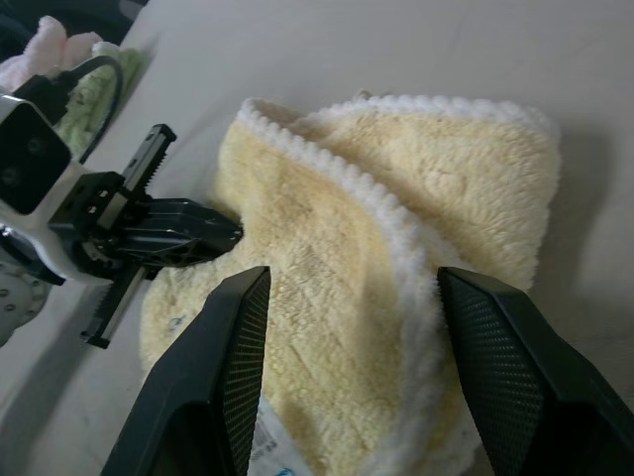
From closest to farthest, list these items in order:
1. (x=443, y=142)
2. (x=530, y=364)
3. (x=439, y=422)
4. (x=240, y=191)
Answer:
1. (x=530, y=364)
2. (x=439, y=422)
3. (x=443, y=142)
4. (x=240, y=191)

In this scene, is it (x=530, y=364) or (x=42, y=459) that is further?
(x=42, y=459)

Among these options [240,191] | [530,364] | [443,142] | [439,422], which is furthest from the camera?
[240,191]

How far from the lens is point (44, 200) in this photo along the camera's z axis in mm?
194

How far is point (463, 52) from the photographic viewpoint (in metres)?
0.16

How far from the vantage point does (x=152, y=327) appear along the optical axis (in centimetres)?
19.6

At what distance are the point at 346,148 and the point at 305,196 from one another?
2.6 centimetres

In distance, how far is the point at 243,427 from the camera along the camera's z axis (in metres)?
0.07

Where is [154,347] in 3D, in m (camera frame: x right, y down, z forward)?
(-0.077, 0.053, 0.189)

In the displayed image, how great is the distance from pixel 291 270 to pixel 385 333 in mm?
47

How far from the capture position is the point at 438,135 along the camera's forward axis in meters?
0.12

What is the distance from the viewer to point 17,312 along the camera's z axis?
0.824 ft

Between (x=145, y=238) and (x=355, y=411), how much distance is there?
0.14 m

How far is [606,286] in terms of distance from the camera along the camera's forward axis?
101 mm

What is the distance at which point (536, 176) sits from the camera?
107mm

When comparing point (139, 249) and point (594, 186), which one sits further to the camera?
point (139, 249)

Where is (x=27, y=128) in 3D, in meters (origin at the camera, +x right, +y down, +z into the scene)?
(-0.130, -0.050, 0.177)

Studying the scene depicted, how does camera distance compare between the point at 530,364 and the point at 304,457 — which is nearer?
the point at 530,364

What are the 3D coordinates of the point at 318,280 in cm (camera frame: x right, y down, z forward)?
(0.2, 1.4, 12.8)

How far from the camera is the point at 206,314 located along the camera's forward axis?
0.244 ft

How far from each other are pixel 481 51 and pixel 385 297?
4.63 inches

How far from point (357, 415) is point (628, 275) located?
7.9 cm
